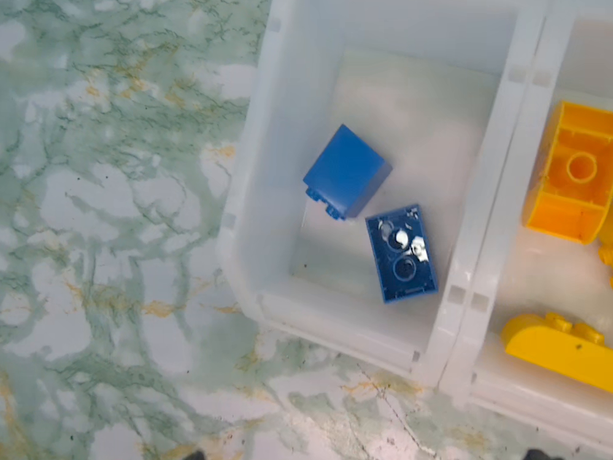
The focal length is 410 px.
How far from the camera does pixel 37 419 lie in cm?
35.9

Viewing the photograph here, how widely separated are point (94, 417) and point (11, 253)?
142 millimetres

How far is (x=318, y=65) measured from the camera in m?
0.239

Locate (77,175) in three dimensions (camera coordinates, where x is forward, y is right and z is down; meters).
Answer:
(0.345, -0.172, -0.038)

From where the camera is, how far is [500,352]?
0.689 ft

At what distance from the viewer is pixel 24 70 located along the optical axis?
0.364m

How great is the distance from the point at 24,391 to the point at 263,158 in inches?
11.84

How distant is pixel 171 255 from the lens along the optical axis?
1.032ft

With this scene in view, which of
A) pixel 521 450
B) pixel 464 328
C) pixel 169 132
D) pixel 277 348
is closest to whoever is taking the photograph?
pixel 464 328

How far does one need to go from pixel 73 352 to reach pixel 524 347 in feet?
1.076

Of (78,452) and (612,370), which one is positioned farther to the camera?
(78,452)

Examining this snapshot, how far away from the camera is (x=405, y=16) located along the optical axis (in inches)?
7.85

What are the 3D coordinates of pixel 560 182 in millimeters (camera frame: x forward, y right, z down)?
(183, 122, -21)

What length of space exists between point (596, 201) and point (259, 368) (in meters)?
0.224

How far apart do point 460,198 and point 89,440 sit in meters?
0.326

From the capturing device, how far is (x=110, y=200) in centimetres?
33.4

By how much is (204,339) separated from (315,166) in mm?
148

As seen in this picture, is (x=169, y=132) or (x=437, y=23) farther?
(x=169, y=132)

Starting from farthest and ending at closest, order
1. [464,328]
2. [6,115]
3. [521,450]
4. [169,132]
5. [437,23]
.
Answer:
[6,115] → [169,132] → [521,450] → [437,23] → [464,328]

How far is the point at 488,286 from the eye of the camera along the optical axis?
16.1 cm

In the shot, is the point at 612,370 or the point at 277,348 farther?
the point at 277,348

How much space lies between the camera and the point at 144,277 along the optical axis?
32.3 cm

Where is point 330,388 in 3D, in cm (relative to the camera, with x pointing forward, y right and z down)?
(27.0, 1.8, 9.8)
